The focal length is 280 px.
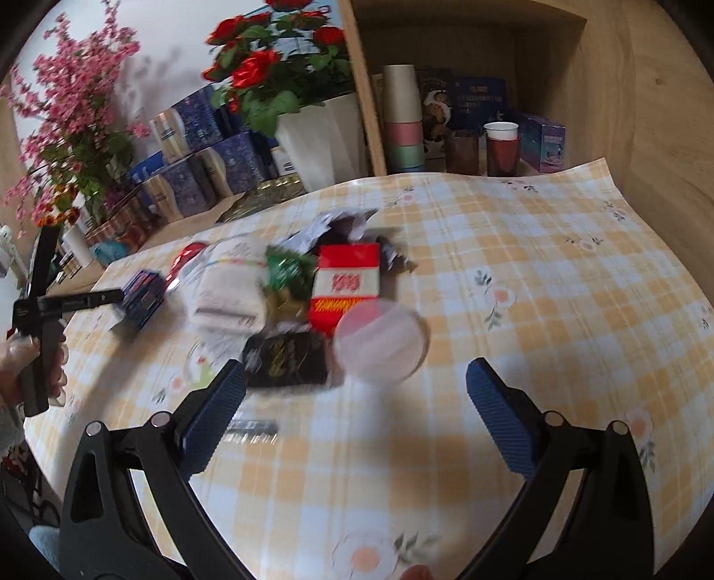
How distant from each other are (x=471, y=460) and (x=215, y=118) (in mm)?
792

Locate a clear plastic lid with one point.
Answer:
(379,341)

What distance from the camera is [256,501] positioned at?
13.6 centimetres

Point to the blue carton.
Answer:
(143, 295)

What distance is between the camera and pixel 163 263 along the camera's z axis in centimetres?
42.8

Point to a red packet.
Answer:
(346, 281)

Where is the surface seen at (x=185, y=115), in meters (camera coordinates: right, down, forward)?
(-0.447, -0.443, 0.506)

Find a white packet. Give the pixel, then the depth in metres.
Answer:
[228, 290], 0.226 metres

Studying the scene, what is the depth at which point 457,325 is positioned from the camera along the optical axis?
217 mm

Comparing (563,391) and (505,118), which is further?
(505,118)

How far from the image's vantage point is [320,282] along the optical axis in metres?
0.24

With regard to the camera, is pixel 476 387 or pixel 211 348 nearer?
pixel 476 387

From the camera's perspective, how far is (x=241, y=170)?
645mm

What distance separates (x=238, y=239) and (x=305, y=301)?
0.357 feet

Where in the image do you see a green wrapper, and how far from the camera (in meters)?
(286, 268), 0.241 meters

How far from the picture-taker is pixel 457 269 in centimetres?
26.4

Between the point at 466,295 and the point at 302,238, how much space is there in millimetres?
175

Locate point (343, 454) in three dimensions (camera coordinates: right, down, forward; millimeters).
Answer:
(-9, 112, 158)

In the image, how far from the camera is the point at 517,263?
25.3 centimetres

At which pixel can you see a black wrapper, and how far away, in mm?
(286,359), 187 mm

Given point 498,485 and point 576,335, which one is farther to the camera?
point 576,335

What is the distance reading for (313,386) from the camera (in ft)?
0.61

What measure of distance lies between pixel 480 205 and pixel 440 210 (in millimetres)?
58
